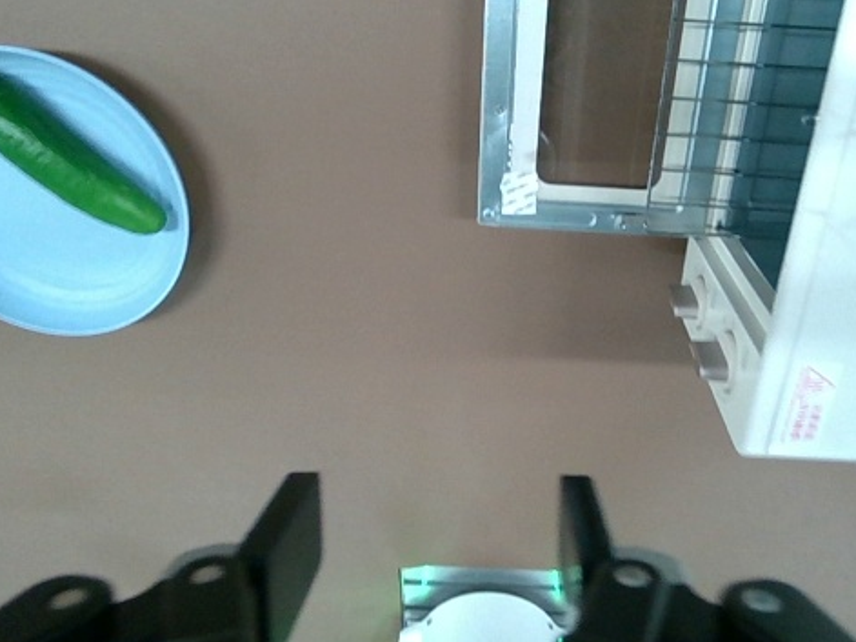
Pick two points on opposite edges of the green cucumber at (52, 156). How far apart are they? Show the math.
Actual size ≈ 4.1 cm
Edge pixels: (34, 178), (74, 133)
Size in pixels = √((74 - 34)² + (178 - 133)²) = 60 px
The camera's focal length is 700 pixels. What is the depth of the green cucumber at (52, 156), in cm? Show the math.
Distance = focal length · actual size / size in pixels = 700 · 4.1 / 60 = 47.8 cm
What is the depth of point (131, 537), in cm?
69.6
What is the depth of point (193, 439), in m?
0.642
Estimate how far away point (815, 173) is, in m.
0.312
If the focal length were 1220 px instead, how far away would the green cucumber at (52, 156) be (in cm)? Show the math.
Distance = focal length · actual size / size in pixels = 1220 · 4.1 / 60 = 83.4 cm
